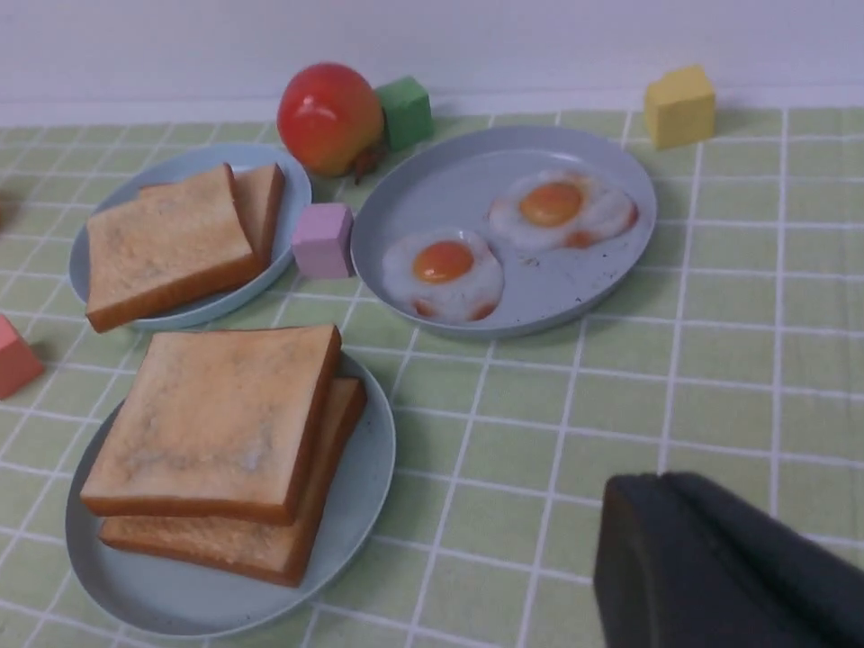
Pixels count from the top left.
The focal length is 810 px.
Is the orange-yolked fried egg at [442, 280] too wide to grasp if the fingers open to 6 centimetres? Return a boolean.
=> true
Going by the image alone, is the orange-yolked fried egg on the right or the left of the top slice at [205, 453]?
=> right
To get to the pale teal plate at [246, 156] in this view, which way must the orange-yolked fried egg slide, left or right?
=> left
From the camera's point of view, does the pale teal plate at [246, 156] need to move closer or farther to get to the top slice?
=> closer
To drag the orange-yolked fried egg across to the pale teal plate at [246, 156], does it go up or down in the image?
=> up
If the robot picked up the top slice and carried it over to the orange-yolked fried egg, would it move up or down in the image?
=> up
